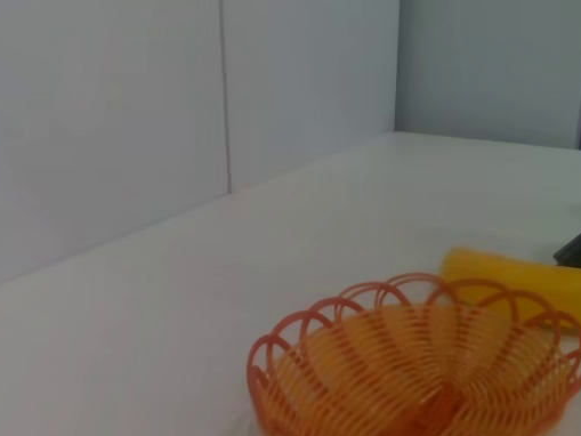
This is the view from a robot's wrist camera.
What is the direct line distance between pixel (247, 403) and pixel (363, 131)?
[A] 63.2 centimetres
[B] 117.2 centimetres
[A]
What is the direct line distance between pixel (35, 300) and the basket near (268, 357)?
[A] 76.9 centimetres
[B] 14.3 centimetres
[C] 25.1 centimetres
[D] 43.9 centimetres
[C]
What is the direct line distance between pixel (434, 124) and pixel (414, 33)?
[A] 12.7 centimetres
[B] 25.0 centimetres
[A]
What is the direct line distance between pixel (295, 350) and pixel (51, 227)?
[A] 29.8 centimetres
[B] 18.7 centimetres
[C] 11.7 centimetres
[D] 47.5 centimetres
[A]
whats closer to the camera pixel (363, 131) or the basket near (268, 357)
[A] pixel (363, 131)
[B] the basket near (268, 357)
[B]
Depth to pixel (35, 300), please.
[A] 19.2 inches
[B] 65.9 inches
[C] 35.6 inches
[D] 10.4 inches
[A]
